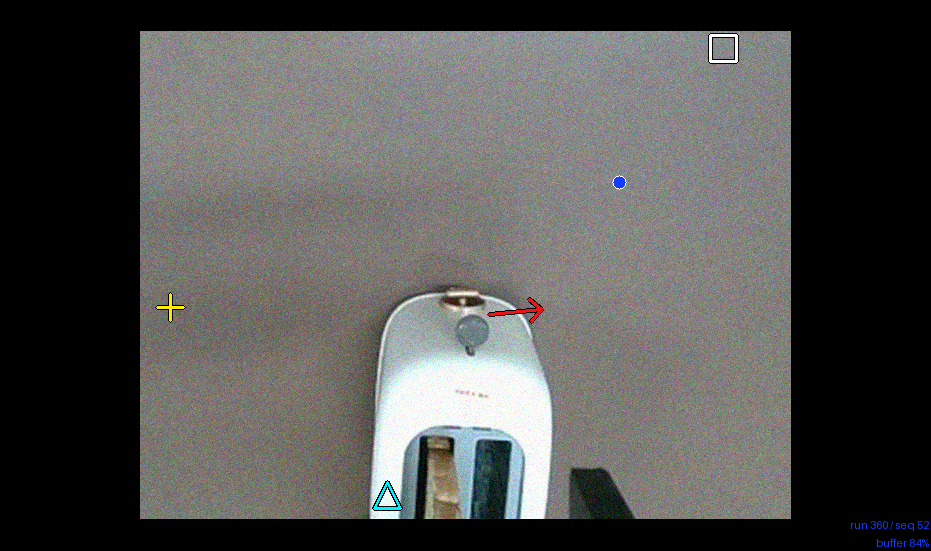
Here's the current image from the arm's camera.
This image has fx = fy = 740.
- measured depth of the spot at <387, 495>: 56.3 centimeters
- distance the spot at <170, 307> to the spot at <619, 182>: 42.8 centimeters
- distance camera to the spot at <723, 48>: 63.2 centimeters
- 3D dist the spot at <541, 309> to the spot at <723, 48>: 27.5 centimeters
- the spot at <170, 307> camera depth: 67.9 centimeters
